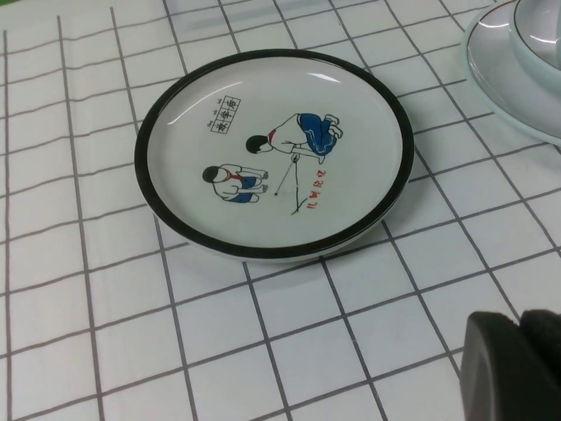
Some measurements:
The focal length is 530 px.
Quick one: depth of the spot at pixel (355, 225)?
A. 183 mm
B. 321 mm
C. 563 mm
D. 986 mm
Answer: B
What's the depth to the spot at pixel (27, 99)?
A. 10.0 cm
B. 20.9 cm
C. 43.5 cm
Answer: C
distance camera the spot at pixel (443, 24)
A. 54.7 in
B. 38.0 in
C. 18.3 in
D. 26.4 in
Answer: C
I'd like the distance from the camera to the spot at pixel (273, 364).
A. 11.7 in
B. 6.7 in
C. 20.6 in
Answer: A
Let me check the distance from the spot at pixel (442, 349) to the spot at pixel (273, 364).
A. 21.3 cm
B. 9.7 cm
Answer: B
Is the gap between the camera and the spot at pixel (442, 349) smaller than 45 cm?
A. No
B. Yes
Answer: B
